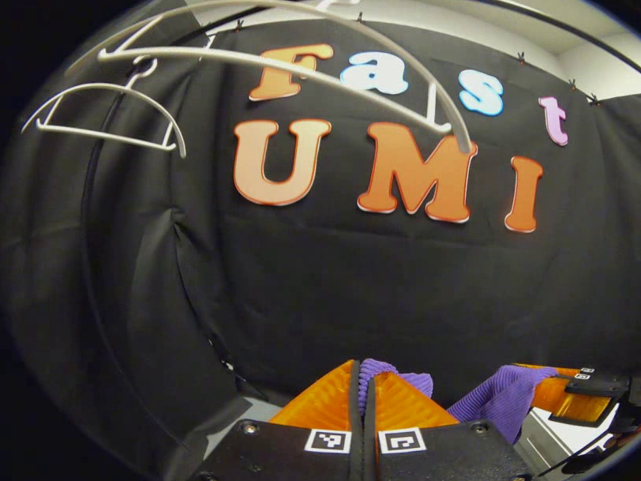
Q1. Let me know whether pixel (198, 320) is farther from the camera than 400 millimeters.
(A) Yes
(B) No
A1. A

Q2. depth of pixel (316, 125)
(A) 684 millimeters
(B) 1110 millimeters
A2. A

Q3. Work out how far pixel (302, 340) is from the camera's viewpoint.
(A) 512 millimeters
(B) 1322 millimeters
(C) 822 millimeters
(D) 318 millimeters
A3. C

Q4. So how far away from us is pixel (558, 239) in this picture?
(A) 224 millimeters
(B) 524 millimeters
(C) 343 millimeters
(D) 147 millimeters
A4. B

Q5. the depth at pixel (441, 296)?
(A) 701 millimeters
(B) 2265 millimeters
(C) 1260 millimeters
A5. A

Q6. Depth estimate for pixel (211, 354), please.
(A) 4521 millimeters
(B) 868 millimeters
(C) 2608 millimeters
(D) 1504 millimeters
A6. B

